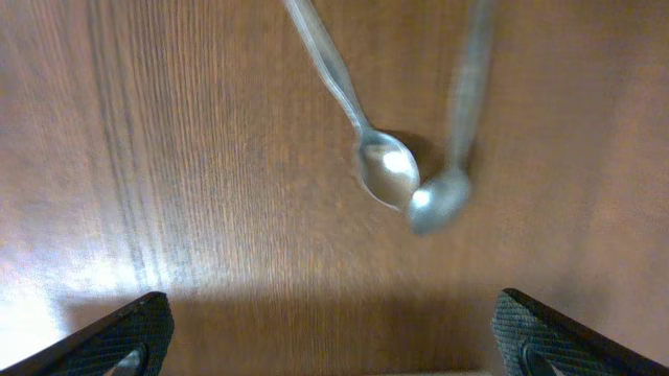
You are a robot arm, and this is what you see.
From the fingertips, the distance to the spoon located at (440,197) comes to 4 in.
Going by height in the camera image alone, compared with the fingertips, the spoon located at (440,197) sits higher.
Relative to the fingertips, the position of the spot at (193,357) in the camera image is lower.
